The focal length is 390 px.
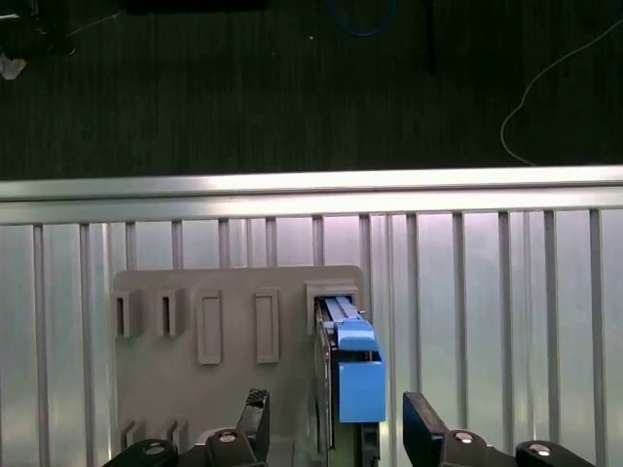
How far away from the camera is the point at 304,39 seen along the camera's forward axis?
3.707 ft

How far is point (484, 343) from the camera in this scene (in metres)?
0.327

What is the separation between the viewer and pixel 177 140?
1.122 m

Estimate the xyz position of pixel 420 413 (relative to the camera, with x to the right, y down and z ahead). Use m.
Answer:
(0.034, 0.055, 0.119)

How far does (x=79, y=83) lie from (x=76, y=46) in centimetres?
10.9

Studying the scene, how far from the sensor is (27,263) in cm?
32.2

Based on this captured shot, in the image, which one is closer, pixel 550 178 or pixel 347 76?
pixel 550 178

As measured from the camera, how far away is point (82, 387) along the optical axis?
1.058ft

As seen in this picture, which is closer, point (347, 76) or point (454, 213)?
point (454, 213)

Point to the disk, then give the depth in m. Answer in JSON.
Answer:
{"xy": [357, 374], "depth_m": 0.168}

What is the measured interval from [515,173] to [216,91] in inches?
39.02

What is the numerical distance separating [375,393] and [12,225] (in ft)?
1.088

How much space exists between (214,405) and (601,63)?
1.432 m

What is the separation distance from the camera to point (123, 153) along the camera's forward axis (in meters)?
1.124

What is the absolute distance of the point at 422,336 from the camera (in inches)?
12.87

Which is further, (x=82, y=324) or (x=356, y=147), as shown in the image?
(x=356, y=147)

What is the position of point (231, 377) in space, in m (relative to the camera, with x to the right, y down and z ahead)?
(-0.067, 0.115, 0.316)

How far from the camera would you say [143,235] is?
324mm
